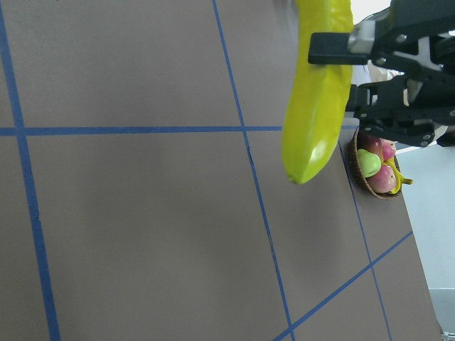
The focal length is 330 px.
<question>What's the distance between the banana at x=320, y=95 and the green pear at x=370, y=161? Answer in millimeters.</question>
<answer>Roughly 738 mm.</answer>
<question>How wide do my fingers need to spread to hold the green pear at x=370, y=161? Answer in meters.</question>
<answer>I'd estimate 0.054 m.</answer>
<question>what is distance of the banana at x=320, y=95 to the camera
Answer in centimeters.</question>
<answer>The camera is 25.7 cm from the banana at x=320, y=95.</answer>
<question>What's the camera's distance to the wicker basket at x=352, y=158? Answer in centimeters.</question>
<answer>Around 94.5 cm.</answer>
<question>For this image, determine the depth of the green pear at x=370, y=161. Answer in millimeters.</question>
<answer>919 mm from the camera.</answer>
